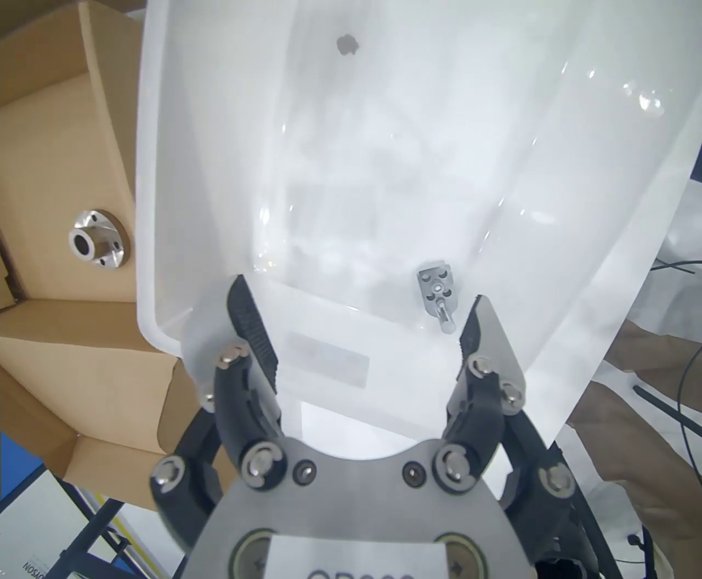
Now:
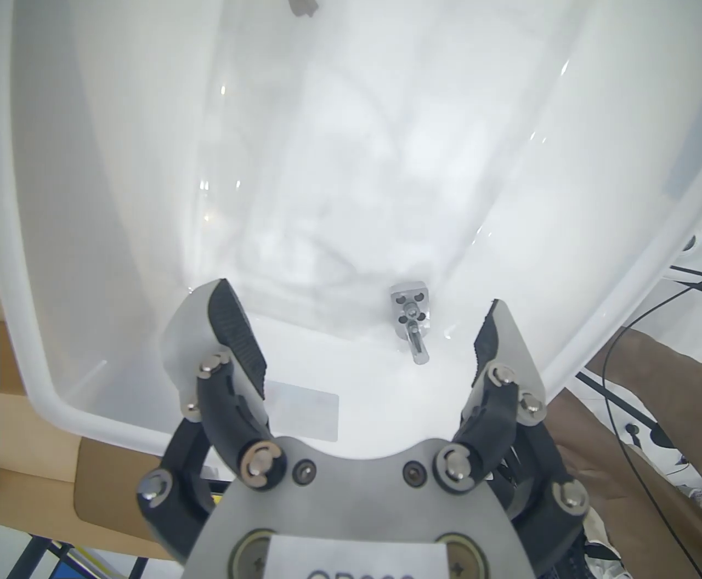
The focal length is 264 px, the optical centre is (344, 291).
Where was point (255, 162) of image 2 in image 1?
[308, 168]
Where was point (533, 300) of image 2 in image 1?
[558, 284]
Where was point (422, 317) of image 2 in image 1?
[448, 293]
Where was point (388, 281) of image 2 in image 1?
[415, 263]
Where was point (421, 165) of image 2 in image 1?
[440, 163]
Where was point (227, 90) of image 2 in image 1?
[289, 118]
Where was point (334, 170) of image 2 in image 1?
[368, 171]
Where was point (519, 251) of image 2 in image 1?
[538, 236]
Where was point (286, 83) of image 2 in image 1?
[332, 108]
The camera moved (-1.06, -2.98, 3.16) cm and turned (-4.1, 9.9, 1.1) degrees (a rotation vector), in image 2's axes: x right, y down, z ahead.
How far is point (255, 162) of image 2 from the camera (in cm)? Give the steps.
Match in image 1: (308, 168)
Lens distortion: small
Without the rotation = (308, 168) rotated by (4.1, -9.9, -1.1) degrees = (255, 140)
Disparity in y = 140 - 162 = -22 px
Pixels from centre = 140 - 291 = -151 px
Depth = (focal length · move down - pixels from centre · move ahead) / disparity = (264 · (-2.98) - (-151) · 3.16) / (-22) = (-786.72 - (-477.16)) / (-22) = -309.56 / (-22) = 14.1 cm
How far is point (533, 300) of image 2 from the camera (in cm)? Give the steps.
Match in image 1: (558, 284)
Lens distortion: too large to triangulate
Depth by eye ≈ 18.8 cm
